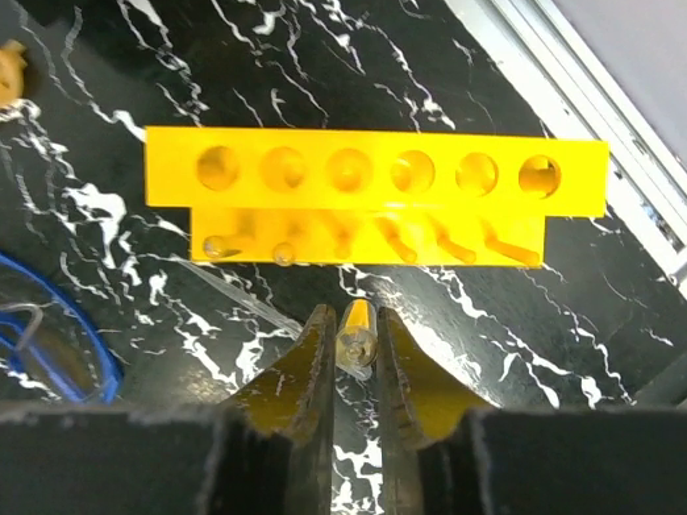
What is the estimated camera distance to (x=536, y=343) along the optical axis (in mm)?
356

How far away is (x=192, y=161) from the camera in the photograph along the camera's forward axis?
9.94 inches

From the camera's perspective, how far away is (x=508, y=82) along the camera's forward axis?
33.7 centimetres

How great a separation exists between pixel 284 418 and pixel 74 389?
337mm

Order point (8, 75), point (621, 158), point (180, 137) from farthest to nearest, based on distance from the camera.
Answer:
1. point (621, 158)
2. point (8, 75)
3. point (180, 137)

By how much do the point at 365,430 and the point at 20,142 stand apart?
0.981 feet

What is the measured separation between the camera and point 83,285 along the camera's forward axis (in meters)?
0.350

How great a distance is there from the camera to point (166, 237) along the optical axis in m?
0.347

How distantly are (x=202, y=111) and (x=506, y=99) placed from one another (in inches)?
7.89

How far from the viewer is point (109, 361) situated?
0.350 m

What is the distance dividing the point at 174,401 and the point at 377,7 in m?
0.296

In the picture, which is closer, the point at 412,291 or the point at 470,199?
the point at 470,199

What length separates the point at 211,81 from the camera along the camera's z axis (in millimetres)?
336

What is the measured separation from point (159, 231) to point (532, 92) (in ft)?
0.872

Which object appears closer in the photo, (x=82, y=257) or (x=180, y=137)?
(x=180, y=137)

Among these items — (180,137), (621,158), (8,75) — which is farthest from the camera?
(621,158)

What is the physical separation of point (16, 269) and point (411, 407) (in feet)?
1.154

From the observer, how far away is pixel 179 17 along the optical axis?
1.088ft

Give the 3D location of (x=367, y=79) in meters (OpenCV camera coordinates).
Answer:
(0.016, -0.116, 0.336)

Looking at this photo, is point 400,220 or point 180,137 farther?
point 400,220

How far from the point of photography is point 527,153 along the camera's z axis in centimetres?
25.2

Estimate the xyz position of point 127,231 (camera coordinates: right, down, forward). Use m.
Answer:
(-0.143, -0.017, 0.346)

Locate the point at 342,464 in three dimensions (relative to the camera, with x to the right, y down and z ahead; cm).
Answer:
(0.0, 14.7, 36.6)
